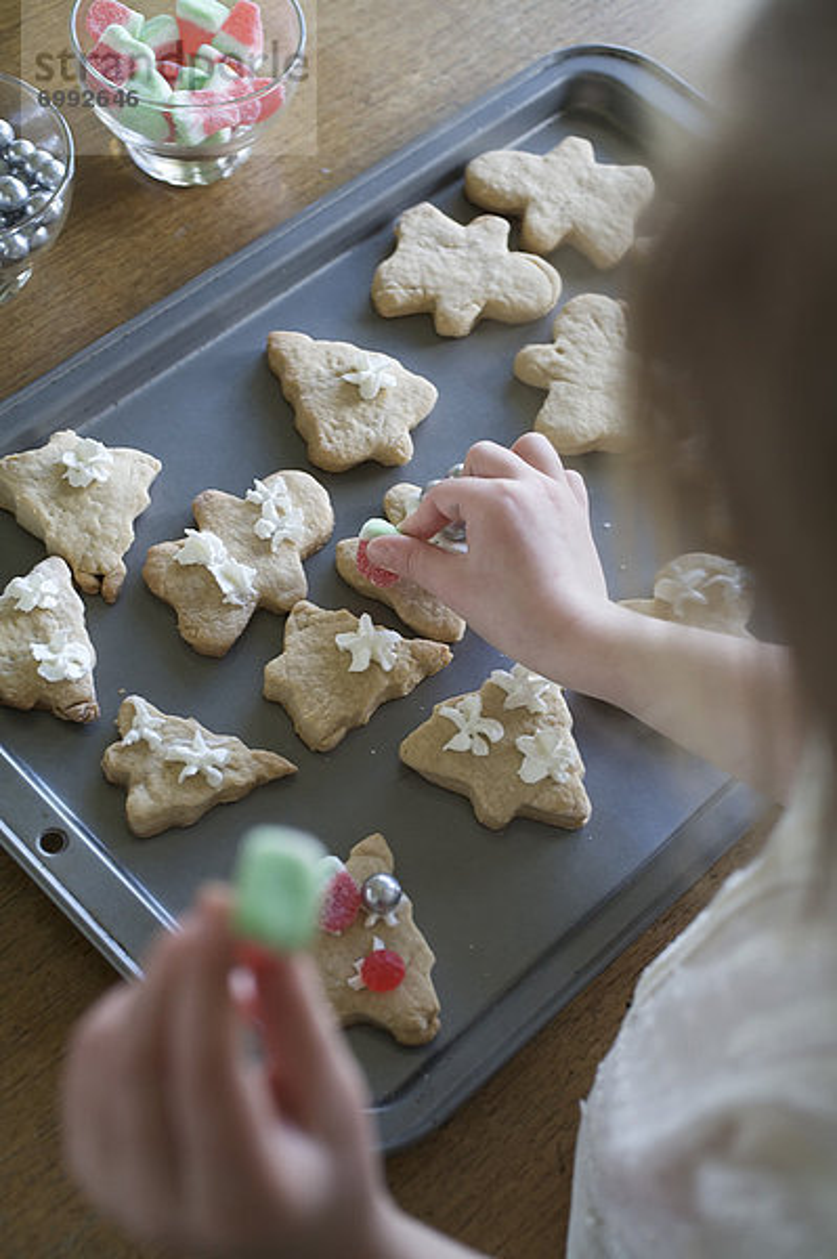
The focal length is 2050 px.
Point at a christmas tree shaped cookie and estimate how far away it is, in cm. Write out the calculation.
Pixel: (376, 949)
Edge pixels: (355, 844), (401, 1043)
Size in the image = √((401 - 355)² + (1043 - 844)²) = 204 px
True size ≈ 7.5 cm
Distance = focal length · true size / size in the image = 2050 · 7.5 / 204 = 75.4 cm
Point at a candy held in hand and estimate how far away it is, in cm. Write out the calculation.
Pixel: (277, 888)
Edge pixels: (275, 949), (282, 827)
Size in the image = √((282 - 275)² + (949 - 827)²) = 122 px
True size ≈ 3.0 cm
Distance = focal length · true size / size in the image = 2050 · 3.0 / 122 = 50.4 cm
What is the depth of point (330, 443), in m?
0.869
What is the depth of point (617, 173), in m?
0.977
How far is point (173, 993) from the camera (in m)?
0.513
